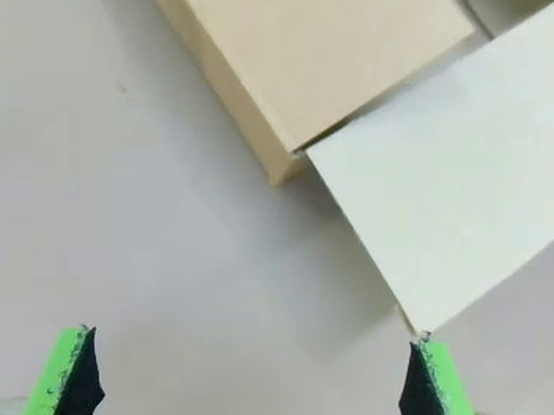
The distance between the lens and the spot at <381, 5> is 12.8 in.
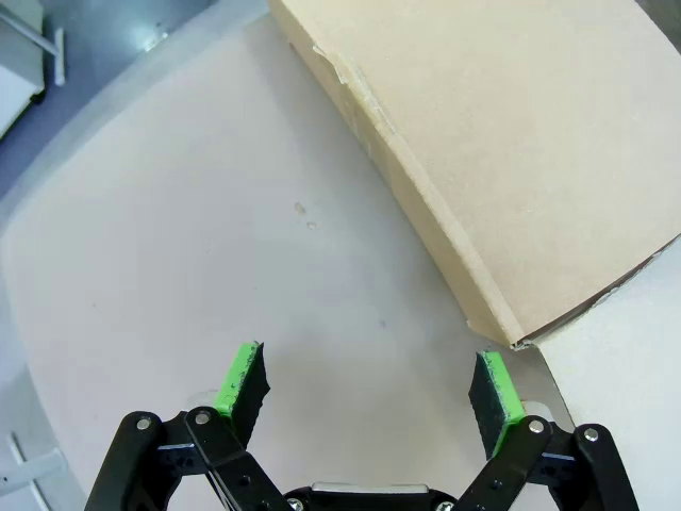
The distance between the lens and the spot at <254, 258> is 10.1 in.
